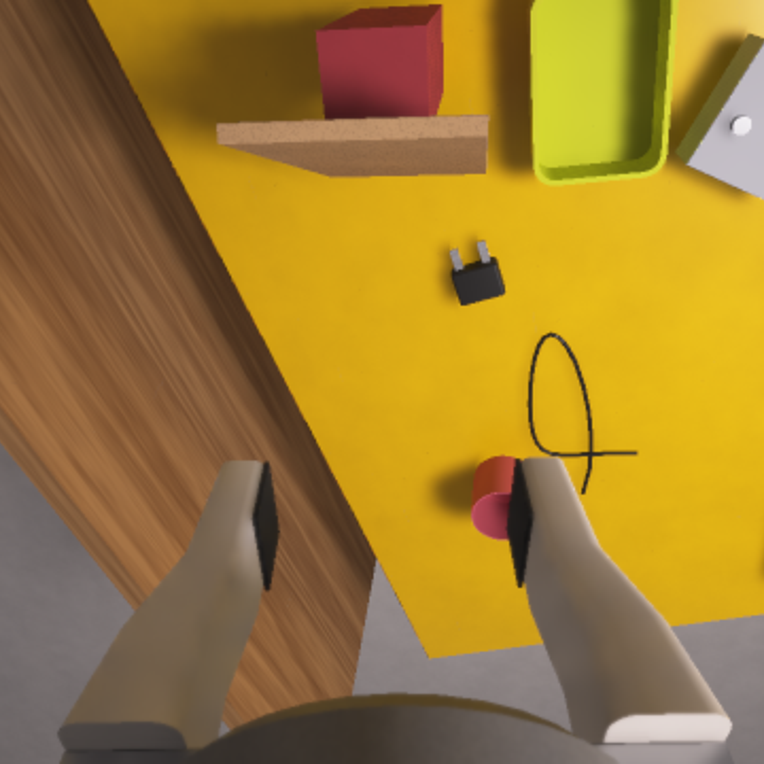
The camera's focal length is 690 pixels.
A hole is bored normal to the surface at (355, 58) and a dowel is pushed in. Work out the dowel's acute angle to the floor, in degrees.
90
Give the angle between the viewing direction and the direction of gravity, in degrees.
33
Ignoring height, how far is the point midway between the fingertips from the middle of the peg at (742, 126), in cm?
18.0
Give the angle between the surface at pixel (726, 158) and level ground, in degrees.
0
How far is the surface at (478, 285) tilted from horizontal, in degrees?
0
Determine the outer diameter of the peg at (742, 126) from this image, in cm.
1.1
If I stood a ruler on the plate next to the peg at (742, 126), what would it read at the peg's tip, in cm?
0.6
